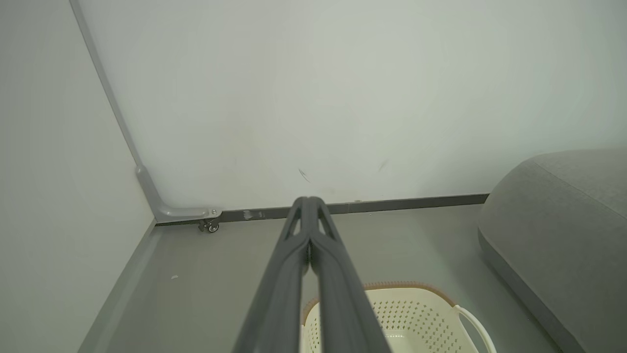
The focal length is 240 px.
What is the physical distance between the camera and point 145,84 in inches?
24.53

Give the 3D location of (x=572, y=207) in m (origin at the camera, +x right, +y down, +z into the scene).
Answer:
(0.506, 0.038, 0.434)

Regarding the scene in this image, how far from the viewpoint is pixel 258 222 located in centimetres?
88.9

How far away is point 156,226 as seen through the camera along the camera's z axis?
86.1 cm

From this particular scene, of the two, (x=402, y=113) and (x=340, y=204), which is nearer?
(x=402, y=113)

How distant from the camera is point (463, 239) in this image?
0.81m

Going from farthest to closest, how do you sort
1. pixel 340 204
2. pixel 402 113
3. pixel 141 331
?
pixel 340 204 > pixel 402 113 > pixel 141 331

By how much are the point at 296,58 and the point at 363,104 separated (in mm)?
229

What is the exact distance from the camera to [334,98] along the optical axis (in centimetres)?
68.0

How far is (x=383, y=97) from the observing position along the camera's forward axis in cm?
68.7

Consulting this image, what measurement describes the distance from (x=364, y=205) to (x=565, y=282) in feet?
1.89

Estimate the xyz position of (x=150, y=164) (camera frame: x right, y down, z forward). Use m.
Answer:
(-0.525, -0.074, 0.745)

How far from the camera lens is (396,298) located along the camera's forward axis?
0.49 meters

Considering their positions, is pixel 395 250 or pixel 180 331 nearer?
pixel 180 331

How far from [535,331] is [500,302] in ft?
0.30

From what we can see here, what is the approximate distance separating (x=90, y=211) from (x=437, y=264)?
940mm

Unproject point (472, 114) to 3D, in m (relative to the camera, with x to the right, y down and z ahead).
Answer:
(0.505, -0.232, 0.735)

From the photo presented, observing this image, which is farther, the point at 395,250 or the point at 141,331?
the point at 395,250

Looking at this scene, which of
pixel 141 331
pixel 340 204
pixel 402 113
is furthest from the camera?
pixel 340 204

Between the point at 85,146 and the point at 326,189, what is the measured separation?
0.67 metres

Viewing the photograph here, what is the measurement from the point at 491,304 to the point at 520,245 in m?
0.20

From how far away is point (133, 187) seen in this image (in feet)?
2.28

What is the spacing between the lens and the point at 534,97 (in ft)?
2.34
